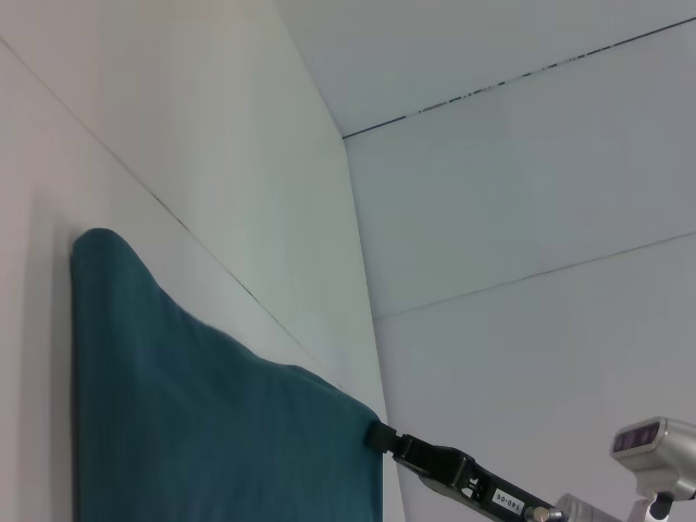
- From the camera's viewpoint, is the surface at (132,182) closer in than the surface at (398,362)? Reply YES or NO.
- YES
- Which is farther away in this picture, the surface at (576,210) or the surface at (422,120)?
- the surface at (422,120)
- From this vantage point, how far off is the surface at (349,44), in centimetres?
- approximately 107.2 centimetres
